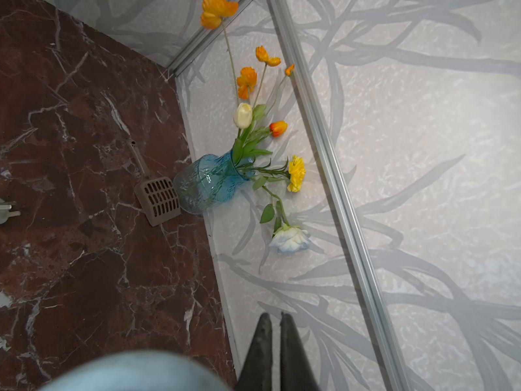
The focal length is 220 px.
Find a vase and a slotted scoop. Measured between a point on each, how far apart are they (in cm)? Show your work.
Vase: at (208, 181), depth ~ 53.7 cm
Slotted scoop: at (156, 194), depth ~ 50.4 cm
Difference in the image plane ~ 11.4 cm
Depth difference = 53.7 - 50.4 = 3.3 cm
Distance = sqrt(difference in the image plane**2 + depth difference**2) = sqrt(11.4**2 + 3.3**2) = 11.9 cm
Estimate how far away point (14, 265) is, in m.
0.315
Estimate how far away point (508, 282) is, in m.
0.341
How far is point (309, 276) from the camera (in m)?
0.511
